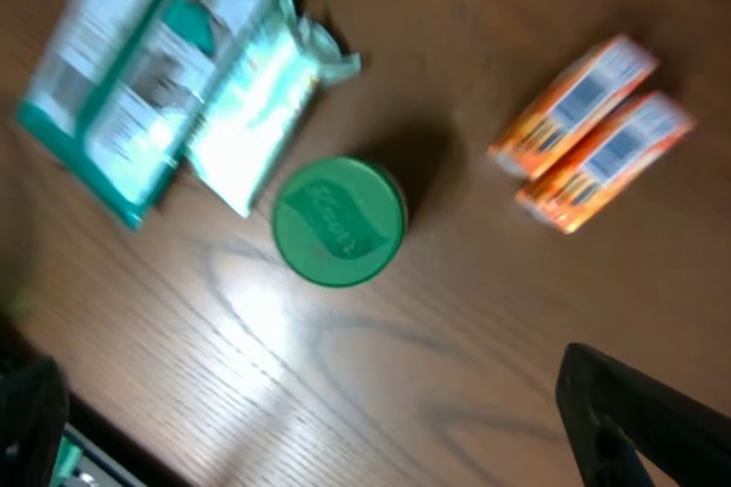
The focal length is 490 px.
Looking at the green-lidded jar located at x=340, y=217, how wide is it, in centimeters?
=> 6.3 cm.
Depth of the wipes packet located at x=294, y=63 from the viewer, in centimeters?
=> 29.1 cm.
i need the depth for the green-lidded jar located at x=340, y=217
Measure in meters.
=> 0.238 m.
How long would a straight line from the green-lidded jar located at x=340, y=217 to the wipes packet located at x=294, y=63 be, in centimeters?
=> 10.8 cm.
